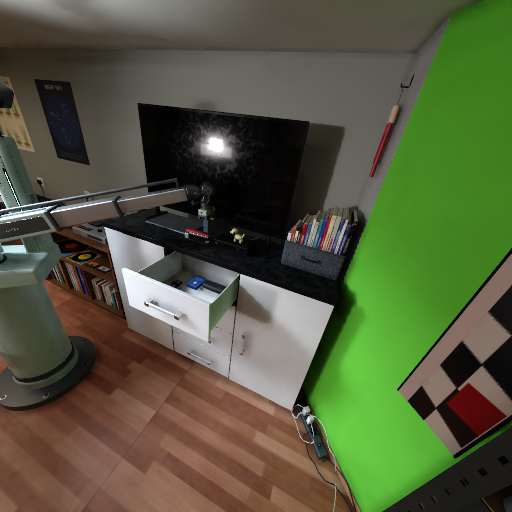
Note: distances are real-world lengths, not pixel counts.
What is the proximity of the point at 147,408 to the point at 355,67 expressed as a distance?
2097 mm

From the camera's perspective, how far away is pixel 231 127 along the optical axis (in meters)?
1.007

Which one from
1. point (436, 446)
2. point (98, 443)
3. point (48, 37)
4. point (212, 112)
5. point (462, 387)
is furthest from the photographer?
point (48, 37)

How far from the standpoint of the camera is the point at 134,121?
1.425 m

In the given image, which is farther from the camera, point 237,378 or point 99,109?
point 99,109

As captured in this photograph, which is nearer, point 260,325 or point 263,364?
point 260,325

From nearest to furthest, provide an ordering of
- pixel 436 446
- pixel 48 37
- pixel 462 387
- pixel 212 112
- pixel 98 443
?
pixel 462 387 < pixel 436 446 < pixel 212 112 < pixel 98 443 < pixel 48 37

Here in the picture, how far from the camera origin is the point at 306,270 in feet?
3.403

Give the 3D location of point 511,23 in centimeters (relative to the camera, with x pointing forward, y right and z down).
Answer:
(48.2, 59.6, -54.2)

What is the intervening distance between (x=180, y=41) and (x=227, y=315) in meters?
1.426

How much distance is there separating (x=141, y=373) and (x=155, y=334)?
259 mm

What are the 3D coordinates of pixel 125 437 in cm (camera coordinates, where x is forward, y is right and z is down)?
(113.1, -71.4, 99.3)

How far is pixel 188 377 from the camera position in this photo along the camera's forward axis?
1.449m

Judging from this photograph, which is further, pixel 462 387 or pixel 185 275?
pixel 185 275

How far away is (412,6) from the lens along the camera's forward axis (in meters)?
0.579

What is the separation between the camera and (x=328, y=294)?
2.953 ft

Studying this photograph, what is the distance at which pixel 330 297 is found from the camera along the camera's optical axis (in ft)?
2.898

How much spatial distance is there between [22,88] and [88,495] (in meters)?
2.823

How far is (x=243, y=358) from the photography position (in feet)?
4.193

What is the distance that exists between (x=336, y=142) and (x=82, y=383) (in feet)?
6.839

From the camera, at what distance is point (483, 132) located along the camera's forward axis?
21.01 inches

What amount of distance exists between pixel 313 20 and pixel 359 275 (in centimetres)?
96.0

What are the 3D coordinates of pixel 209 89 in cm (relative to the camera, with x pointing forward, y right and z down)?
(116.1, -26.1, -93.6)
